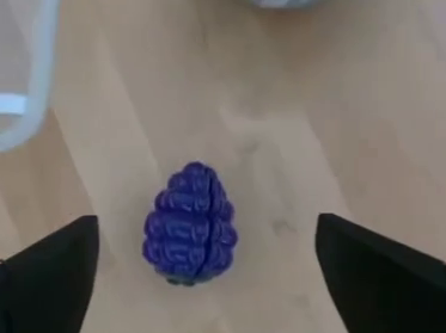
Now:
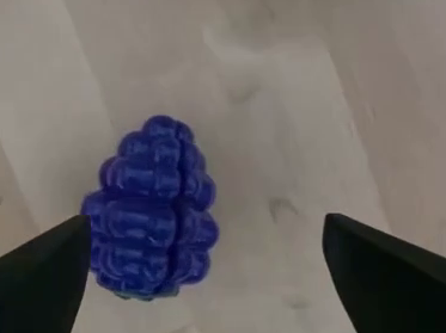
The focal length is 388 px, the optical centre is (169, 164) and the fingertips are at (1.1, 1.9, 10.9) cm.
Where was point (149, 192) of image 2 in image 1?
[191, 208]
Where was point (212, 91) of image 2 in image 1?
[226, 147]
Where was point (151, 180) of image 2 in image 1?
[191, 201]
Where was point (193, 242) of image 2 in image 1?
[220, 242]
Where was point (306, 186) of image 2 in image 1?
[298, 211]
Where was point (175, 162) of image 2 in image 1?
[206, 190]
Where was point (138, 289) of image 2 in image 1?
[185, 271]
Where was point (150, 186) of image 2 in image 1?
[191, 205]
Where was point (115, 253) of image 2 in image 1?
[170, 247]
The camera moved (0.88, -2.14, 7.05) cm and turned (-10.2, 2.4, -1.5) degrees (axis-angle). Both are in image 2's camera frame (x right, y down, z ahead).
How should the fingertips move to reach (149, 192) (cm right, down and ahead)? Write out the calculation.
In image 1: (191, 208)
Lens distortion: small
With the camera's turn undone = (191, 208) rotated by (10.2, -2.4, 1.5) degrees = (174, 139)
Shift in y = 139 − 192 = -53 px
Pixels from centre = 139 − 164 = -25 px
Depth = (focal length × move down − pixels from centre × move ahead) / shift = (388 × (-2.14) − (-25) × 7.05) / (-53) = (-830.32 − (-176.25)) / (-53) = -654.07 / (-53) = 12.3 cm
Right of the camera = (x − centre x) × depth / focal length = (149 − 169) × 12.3 / 388 = -0.6 cm
Down from the camera = (y − centre y) × depth / focal length = (192 − 164) × 12.3 / 388 = 0.9 cm
Offset = (right, down, depth) − fingertips = (-0.6, 0.9, 12.3) − (1.1, 1.9, 10.9) = (-1.7, -1.0, 1.4) cm
Would the fingertips close on that exact spot? no
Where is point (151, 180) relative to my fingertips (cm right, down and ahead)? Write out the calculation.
In image 1: (191, 201)
Lens distortion: small
With the camera's turn undone = (191, 201) rotated by (10.2, -2.4, 1.5) degrees = (175, 132)
Shift in y = 132 − 180 = -48 px
Pixels from centre = 132 − 164 = -32 px
Depth = (focal length × move down − pixels from centre × move ahead) / shift = (388 × (-2.14) − (-32) × 7.05) / (-48) = (-830.32 − (-225.6)) / (-48) = -604.72 / (-48) = 12.6 cm
Right of the camera = (x − centre x) × depth / focal length = (151 − 169) × 12.6 / 388 = -0.6 cm
Down from the camera = (y − centre y) × depth / focal length = (180 − 164) × 12.6 / 388 = 0.5 cm
Offset = (right, down, depth) − fingertips = (-0.6, 0.5, 12.6) − (1.1, 1.9, 10.9) = (-1.7, -1.4, 1.7) cm
Would the fingertips close on that exact spot? no
